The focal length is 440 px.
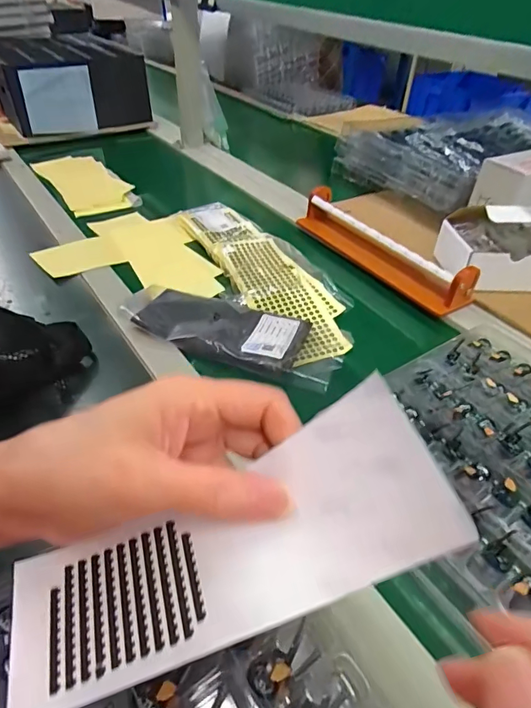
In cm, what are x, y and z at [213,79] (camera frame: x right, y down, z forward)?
(-15.3, -81.4, 130.6)

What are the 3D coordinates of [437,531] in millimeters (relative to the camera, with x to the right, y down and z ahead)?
(56, 58, 143)

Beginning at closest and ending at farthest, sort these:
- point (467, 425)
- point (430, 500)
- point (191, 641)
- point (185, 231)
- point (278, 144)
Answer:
point (430, 500) → point (191, 641) → point (467, 425) → point (185, 231) → point (278, 144)

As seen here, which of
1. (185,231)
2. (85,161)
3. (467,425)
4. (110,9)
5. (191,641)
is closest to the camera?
(191,641)

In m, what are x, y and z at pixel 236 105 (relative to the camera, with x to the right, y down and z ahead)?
(-0.084, -0.730, 1.293)

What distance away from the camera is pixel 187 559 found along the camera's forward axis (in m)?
0.18

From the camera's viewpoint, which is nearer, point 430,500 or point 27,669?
point 430,500

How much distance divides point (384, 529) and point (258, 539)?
0.05m

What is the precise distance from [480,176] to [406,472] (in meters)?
0.63

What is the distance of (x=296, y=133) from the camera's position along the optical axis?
47.57 inches

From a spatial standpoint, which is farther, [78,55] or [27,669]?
[78,55]

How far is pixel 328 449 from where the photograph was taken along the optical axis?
17.2 cm

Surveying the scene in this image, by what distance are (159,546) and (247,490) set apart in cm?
5.1

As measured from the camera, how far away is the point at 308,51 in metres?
1.28

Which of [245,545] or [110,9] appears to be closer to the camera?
[245,545]

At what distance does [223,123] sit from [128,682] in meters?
1.02

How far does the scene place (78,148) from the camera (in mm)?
963

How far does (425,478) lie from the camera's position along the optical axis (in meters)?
0.15

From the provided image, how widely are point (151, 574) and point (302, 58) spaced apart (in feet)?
4.83

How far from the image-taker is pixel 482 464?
1.179 feet

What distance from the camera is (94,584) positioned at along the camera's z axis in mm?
190

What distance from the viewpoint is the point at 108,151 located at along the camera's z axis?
966 mm

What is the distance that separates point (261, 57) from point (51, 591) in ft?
4.56
